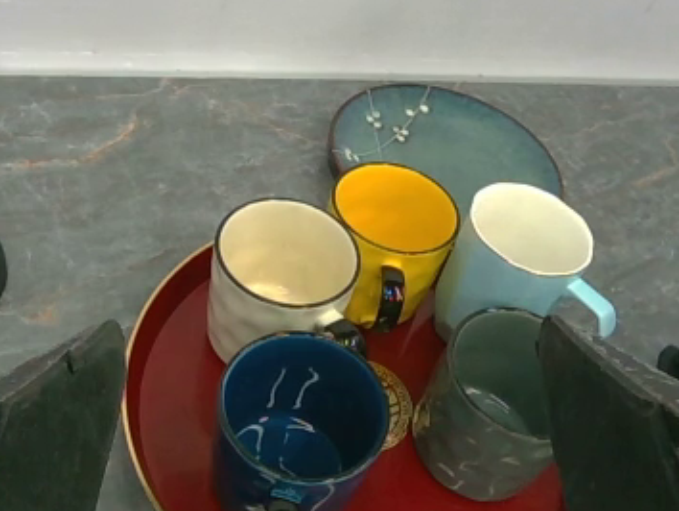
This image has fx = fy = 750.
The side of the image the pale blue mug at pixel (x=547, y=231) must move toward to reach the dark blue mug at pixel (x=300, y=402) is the left.
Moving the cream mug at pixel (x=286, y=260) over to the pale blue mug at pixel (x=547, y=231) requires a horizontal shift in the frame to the right.
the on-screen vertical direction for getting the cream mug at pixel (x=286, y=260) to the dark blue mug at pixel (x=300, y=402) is down
